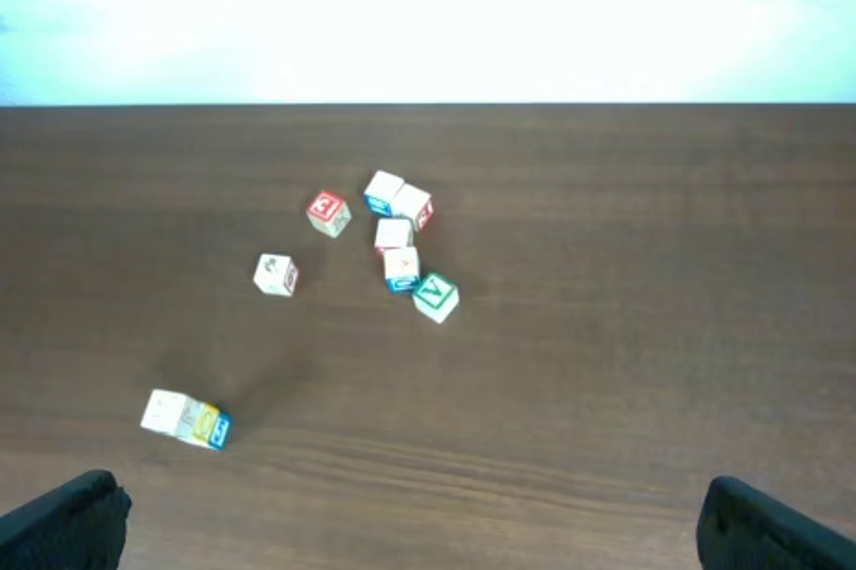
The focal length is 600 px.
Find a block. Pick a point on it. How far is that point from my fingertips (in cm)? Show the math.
Where the fingertips would meet: at (406, 505), depth ≈ 9.5 cm
Block: at (181, 417), depth ≈ 46.9 cm
Forward = object depth − fingertip depth = 46.9 − 9.5 = 37.4 cm
Right of the fingertips ≈ -17.7 cm
Down from the fingertips ≈ 6.9 cm
Straight-line distance = √(forward² + right² + down²) = √(37.4² + (-17.7)² + 6.9²) = 41.9 cm
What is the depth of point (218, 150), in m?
0.70
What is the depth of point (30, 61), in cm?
70.7
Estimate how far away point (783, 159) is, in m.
0.59
